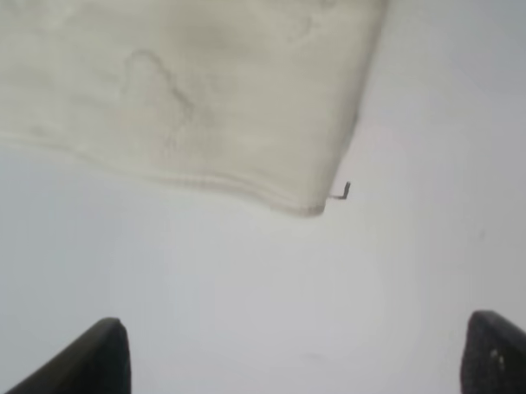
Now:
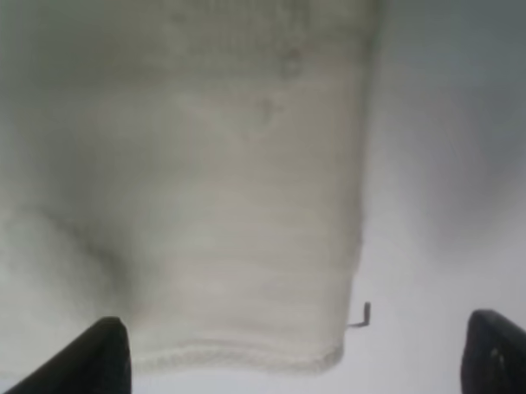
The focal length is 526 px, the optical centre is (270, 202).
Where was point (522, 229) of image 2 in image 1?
[460, 155]
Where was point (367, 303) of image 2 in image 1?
[348, 183]
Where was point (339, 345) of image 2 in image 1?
[320, 205]
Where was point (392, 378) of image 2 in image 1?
[351, 241]
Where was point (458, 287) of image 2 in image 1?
[409, 186]
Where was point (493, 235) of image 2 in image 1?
[439, 155]
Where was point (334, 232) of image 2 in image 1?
[335, 128]
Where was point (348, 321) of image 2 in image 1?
[331, 192]
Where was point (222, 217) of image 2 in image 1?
[263, 100]
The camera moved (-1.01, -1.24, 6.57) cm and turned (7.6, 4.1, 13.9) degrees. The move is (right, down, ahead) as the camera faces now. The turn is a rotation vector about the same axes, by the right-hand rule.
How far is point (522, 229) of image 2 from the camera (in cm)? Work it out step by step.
Match in image 1: (460, 155)
Lens distortion: small
Without the rotation = (460, 155) rotated by (-7.6, -4.1, -13.9) degrees = (409, 186)
Disparity in x = 409 - 522 = -113 px
Pixels from centre = 409 - 270 = 139 px
Depth = (focal length * move right - pixels from centre * move ahead) / disparity = (526 * (-1.01) - 139 * 6.57) / (-113) = (-531.26 - 913.23) / (-113) = -1444.49 / (-113) = 12.8 cm
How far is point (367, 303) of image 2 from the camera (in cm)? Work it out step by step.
Match in image 1: (348, 183)
Lens distortion: small
Without the rotation = (348, 183) rotated by (-7.6, -4.1, -13.9) degrees = (312, 239)
Disparity in y = 239 - 303 = -64 px
Pixels from centre = 239 - 202 = 37 px
Depth = (focal length * move down - pixels from centre * move ahead) / disparity = (526 * (-1.24) - 37 * 6.57) / (-64) = (-652.24 - 243.09) / (-64) = -895.33 / (-64) = 14.0 cm
